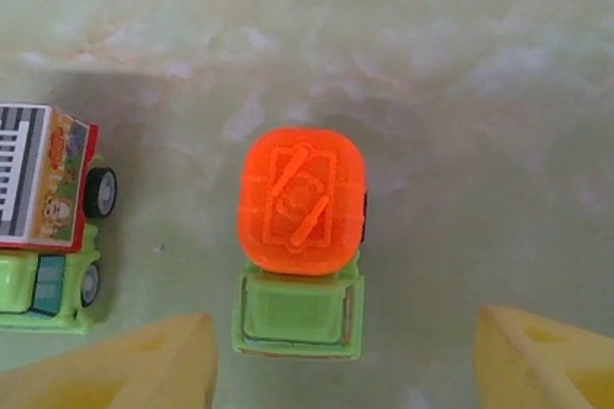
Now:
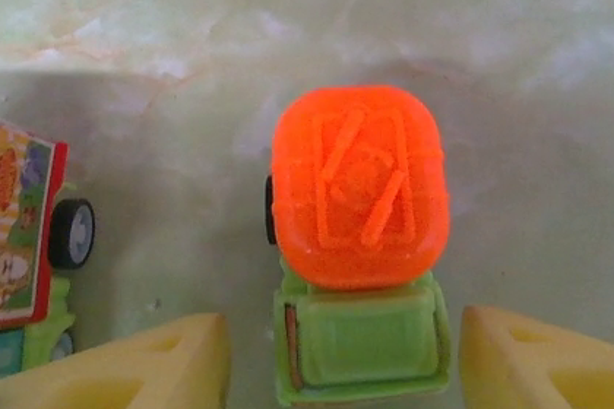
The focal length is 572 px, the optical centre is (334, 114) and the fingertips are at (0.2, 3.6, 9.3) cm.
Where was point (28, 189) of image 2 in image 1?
[71, 156]
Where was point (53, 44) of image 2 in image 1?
[88, 49]
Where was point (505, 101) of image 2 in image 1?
[436, 103]
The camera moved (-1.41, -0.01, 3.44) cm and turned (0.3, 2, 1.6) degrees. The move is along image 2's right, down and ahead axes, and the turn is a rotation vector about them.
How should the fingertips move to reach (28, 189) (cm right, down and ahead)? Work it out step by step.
Match in image 1: (71, 156)
Lens distortion: small
Corrected for the turn = (71, 156) rotated by (-0.3, -2, -1.6) degrees = (48, 167)
Disparity in y = 167 − 189 = -22 px
Pixels from centre = 167 − 114 = 53 px
Depth = (focal length × move down − pixels from centre × move ahead) / disparity = (572 × (-0.01) − 53 × 3.44) / (-22) = (-5.72 − 182.32) / (-22) = -188.04 / (-22) = 8.5 cm
Right of the camera = (x − centre x) × depth / focal length = (28 − 334) × 8.5 / 572 = -4.5 cm
Down from the camera = (y − centre y) × depth / focal length = (189 − 114) × 8.5 / 572 = 1.1 cm
From the fingertips = (right, down, depth) − fingertips = (-4.5, 1.1, 8.5) − (0.2, 3.6, 9.3) = (-4.7, -2.5, -0.8) cm
Would closing now pinch that exact spot? no
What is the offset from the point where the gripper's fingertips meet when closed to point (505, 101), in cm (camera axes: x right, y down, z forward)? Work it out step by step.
Match in image 1: (436, 103)
Lens distortion: small
Corrected for the turn = (436, 103) rotated by (-0.3, -2, -1.6) degrees = (415, 103)
Disparity in x = 415 − 505 = -90 px
Pixels from centre = 415 − 334 = 81 px
Depth = (focal length × move right − pixels from centre × move ahead) / disparity = (572 × (-1.41) − 81 × 3.44) / (-90) = (-806.52 − 278.64) / (-90) = -1085.16 / (-90) = 12.1 cm
Right of the camera = (x − centre x) × depth / focal length = (505 − 334) × 12.1 / 572 = 3.6 cm
Down from the camera = (y − centre y) × depth / focal length = (101 − 114) × 12.1 / 572 = -0.3 cm
From the fingertips = (right, down, depth) − fingertips = (3.6, -0.3, 12.1) − (0.2, 3.6, 9.3) = (3.4, -3.9, 2.8) cm
Would closing now pinch that exact spot? no
